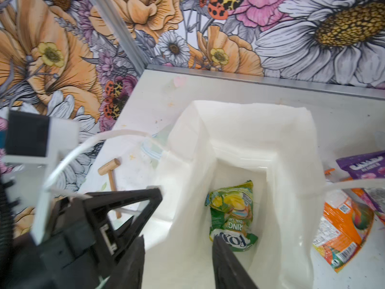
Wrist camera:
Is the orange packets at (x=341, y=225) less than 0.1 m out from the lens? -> no
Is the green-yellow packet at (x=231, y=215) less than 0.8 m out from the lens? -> yes
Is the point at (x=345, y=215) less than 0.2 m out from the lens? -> no
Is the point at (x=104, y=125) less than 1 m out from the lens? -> yes
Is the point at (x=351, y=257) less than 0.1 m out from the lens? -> no
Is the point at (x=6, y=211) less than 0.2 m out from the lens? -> yes
